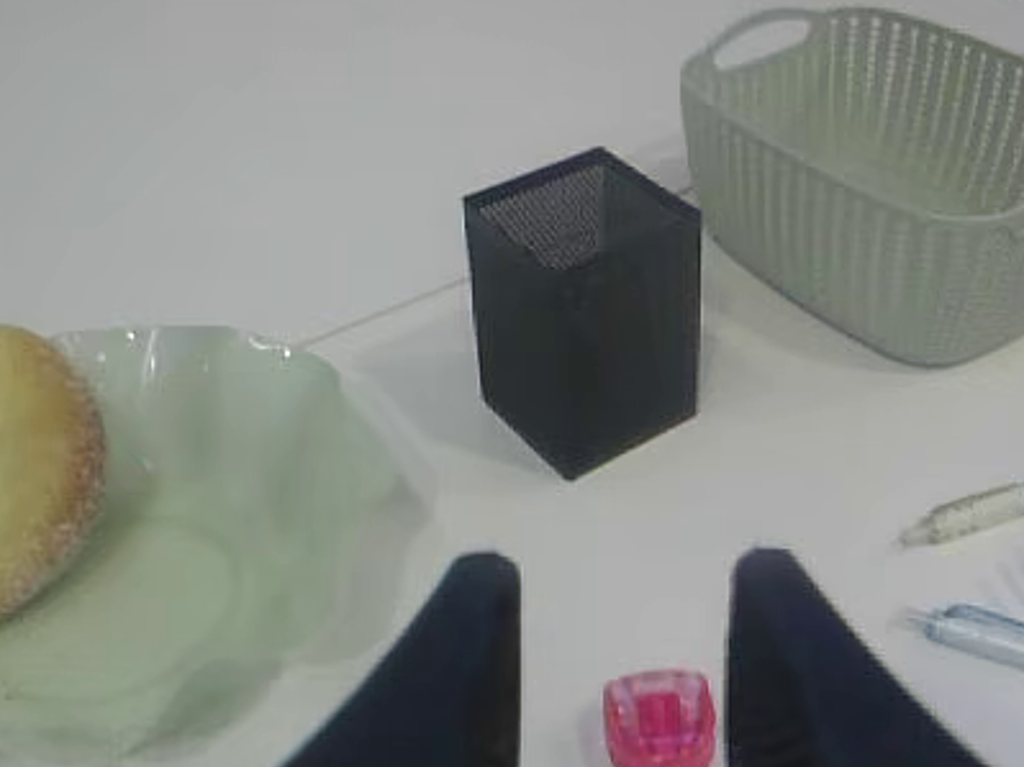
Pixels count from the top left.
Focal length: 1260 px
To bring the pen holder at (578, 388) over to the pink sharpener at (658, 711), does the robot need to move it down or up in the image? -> down
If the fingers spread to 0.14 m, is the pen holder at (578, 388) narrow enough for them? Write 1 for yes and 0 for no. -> 1
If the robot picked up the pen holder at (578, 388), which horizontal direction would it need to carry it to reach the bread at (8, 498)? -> left
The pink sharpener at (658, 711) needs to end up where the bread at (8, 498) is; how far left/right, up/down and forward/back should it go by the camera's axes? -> left 0.230 m, up 0.066 m, forward 0.034 m
